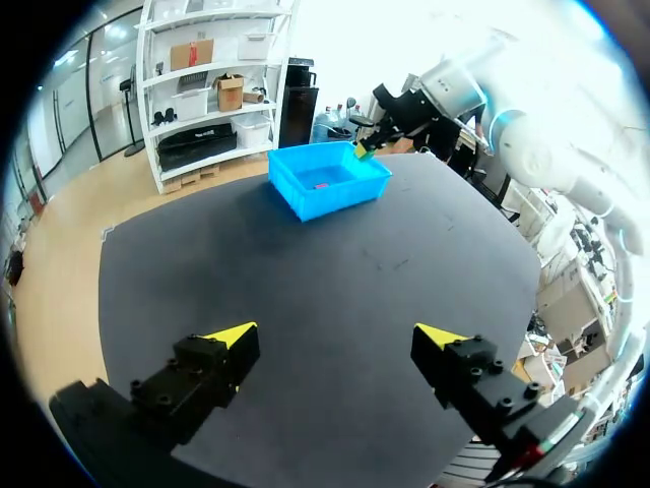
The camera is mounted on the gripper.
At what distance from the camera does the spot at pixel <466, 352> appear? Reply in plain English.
Maybe 6.3 centimeters.
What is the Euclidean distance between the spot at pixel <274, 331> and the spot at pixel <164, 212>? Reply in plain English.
Approximately 34.3 centimeters.
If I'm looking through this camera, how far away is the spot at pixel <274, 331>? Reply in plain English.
Somewhere near 25.9 centimeters.
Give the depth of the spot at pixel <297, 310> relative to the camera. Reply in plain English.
28.4 centimeters.
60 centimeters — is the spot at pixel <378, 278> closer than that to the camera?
Yes
